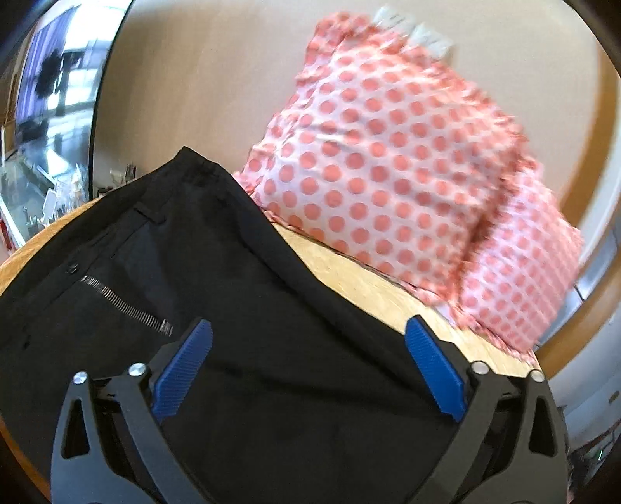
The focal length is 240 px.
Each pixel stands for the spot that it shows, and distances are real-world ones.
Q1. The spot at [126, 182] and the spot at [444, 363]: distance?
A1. ~777 mm

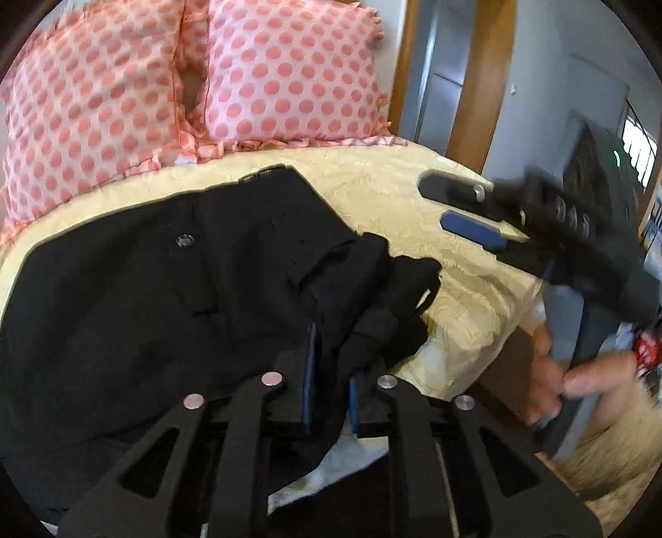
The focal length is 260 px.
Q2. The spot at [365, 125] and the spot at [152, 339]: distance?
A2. ~524 mm

